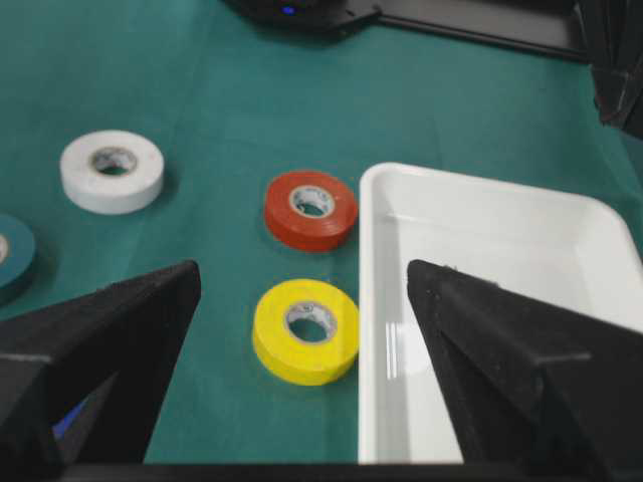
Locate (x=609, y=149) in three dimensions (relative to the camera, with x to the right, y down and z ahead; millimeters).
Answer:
(297, -103, 662)

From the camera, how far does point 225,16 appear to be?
691mm

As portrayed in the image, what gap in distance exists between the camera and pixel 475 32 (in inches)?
29.80

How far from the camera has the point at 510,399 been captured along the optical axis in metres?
0.10

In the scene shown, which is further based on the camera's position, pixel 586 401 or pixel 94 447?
pixel 94 447

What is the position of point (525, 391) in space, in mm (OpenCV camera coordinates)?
(29, 20, 91)

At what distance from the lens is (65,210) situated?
472 mm

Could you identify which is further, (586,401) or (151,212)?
(151,212)

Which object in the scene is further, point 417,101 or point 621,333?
point 417,101

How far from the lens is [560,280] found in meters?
0.52

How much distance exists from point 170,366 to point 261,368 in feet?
0.94

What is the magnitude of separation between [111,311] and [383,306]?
0.37m

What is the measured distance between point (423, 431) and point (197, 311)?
0.17 meters

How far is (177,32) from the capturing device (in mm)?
653

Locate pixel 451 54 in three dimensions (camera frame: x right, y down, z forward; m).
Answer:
(0.150, -0.219, 0.730)

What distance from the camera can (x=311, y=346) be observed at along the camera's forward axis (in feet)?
1.36

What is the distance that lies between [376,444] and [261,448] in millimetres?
69

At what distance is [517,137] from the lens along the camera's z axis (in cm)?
64.4

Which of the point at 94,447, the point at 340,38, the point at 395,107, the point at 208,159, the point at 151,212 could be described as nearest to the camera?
the point at 94,447

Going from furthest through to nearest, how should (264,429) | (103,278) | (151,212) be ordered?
(151,212) → (103,278) → (264,429)

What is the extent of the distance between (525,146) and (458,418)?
1.829 feet

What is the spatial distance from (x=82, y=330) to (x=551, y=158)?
0.60 metres

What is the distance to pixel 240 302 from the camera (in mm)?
448
